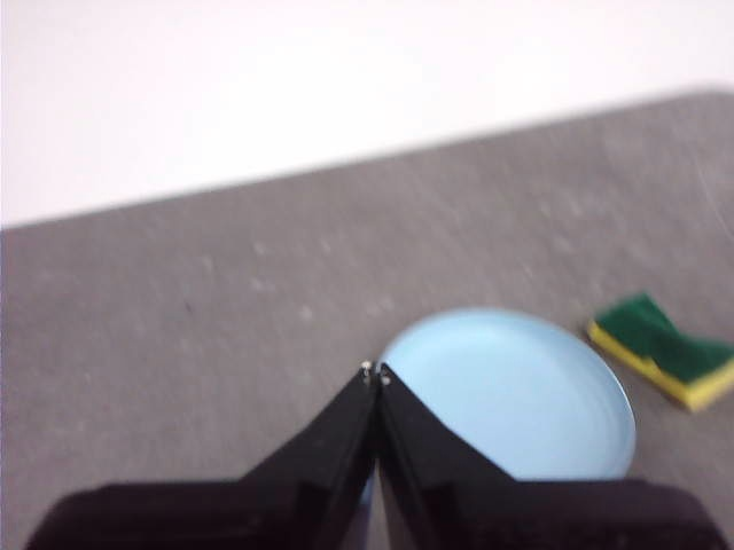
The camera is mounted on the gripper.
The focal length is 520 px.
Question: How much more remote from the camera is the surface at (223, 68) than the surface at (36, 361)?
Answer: About 20.3 cm further away.

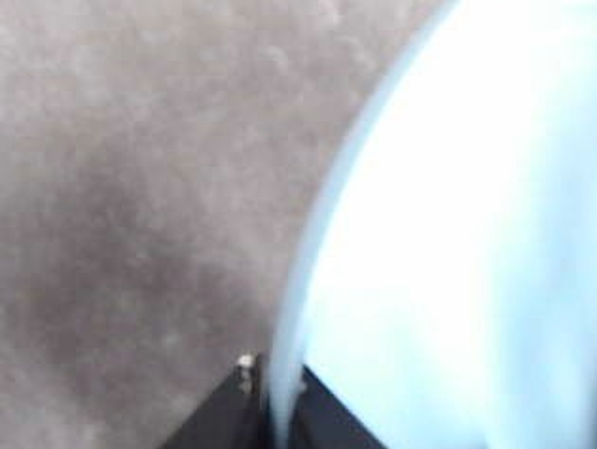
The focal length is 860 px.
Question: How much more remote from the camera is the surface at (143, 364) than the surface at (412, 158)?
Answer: About 11.6 cm further away.

